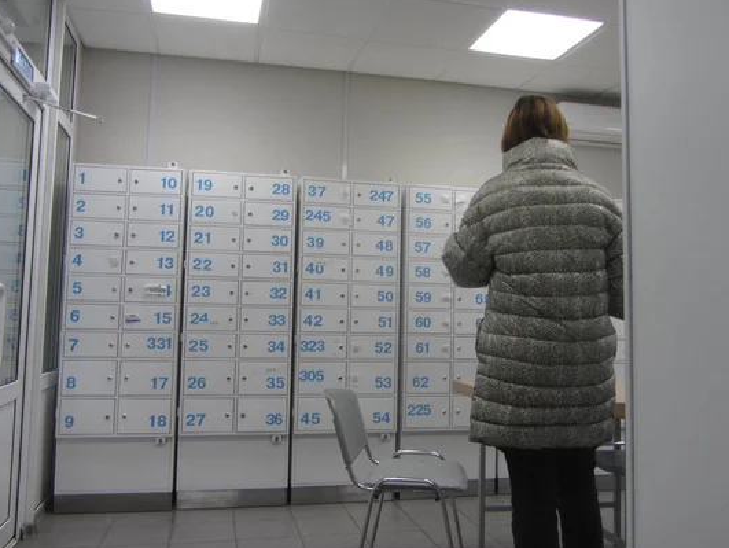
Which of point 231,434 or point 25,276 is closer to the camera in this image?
point 25,276

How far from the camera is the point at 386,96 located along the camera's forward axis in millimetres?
4399

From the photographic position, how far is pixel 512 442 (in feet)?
4.56

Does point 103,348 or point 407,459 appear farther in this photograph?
point 103,348

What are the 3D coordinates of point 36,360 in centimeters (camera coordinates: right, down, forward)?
(-175, 46, 316)

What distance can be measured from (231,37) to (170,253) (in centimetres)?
145

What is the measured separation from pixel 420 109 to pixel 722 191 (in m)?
3.85

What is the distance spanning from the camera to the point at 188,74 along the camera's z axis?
4.09 m

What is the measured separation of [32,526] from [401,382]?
86.2 inches

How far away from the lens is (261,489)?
3664 mm

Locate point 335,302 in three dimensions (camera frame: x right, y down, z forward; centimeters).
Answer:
(-18, 18, 374)

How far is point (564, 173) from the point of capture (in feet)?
4.81

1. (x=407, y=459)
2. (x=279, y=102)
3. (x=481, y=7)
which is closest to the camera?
(x=407, y=459)

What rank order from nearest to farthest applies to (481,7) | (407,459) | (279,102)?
1. (407,459)
2. (481,7)
3. (279,102)

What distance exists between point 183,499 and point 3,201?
77.5 inches

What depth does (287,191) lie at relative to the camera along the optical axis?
3716 millimetres

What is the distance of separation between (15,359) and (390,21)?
2790 millimetres

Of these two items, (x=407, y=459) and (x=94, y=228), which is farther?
(x=94, y=228)

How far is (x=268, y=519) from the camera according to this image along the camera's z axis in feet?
11.2

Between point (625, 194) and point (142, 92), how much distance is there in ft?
12.4

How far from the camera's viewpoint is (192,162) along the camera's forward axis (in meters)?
4.08

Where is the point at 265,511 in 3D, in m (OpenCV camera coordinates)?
(-0.59, 1.43, 3.57)

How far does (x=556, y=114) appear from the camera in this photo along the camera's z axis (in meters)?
1.57
